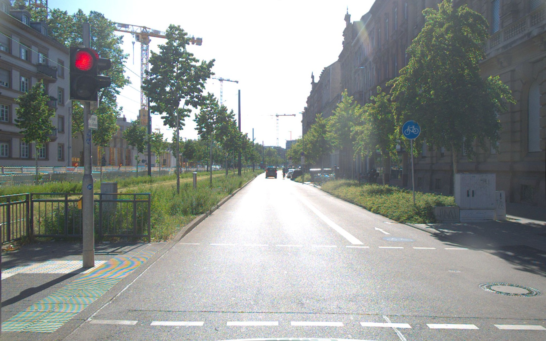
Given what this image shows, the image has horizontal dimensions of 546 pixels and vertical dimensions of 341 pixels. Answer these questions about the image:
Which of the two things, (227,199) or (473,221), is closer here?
(473,221)

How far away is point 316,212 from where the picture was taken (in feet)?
56.8

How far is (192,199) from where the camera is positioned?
1444 centimetres

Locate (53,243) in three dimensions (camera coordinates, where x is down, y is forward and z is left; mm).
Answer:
(1454, 9191, 4480)

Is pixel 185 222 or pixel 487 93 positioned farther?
pixel 487 93

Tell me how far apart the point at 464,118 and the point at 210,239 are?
957 centimetres

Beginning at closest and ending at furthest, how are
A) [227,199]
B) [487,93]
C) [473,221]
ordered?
[473,221] < [487,93] < [227,199]

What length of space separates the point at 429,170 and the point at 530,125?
11.4 m

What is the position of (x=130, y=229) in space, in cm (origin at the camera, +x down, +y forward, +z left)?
(129, 1008, 324)

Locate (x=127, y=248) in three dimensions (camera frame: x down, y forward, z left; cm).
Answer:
(147, 875, 286)

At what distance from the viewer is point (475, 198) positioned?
14372 millimetres

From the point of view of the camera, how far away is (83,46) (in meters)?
6.79

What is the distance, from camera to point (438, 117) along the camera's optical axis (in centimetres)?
1460

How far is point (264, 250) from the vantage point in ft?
28.9

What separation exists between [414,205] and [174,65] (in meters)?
9.52

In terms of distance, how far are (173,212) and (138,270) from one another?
5.23m

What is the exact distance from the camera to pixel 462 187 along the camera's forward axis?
14.3 m

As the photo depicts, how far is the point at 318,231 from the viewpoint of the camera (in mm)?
11765

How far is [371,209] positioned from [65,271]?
13.7 m

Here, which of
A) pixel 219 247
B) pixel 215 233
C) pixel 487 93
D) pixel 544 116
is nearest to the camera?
pixel 219 247

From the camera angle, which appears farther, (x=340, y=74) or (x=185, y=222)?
(x=340, y=74)

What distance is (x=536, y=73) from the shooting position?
1839 cm

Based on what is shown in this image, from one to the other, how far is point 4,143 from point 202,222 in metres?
38.7
